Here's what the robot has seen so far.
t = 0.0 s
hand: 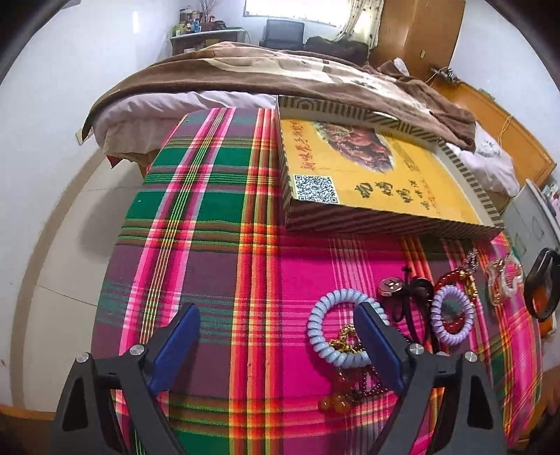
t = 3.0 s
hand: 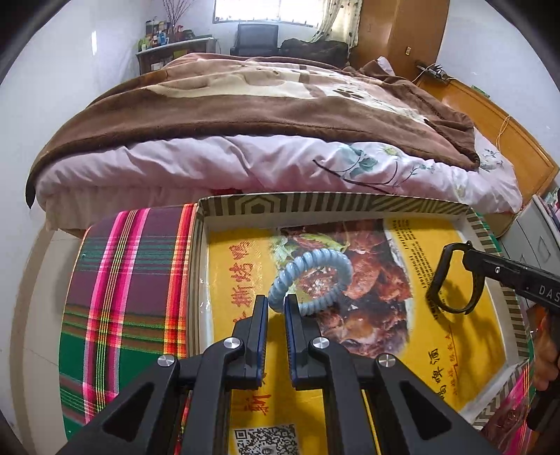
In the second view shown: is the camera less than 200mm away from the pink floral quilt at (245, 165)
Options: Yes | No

No

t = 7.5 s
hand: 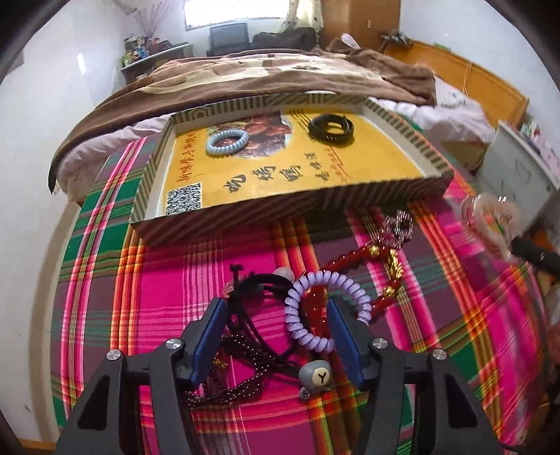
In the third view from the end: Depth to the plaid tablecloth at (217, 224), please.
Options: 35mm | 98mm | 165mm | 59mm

165mm

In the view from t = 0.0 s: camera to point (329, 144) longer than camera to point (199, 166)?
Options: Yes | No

Yes

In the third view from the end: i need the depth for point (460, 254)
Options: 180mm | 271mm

180mm

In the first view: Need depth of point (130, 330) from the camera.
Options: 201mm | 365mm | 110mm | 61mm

110mm

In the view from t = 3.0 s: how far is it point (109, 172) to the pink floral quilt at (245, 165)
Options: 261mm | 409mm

261mm

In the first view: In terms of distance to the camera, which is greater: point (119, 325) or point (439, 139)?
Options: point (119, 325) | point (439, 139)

point (439, 139)

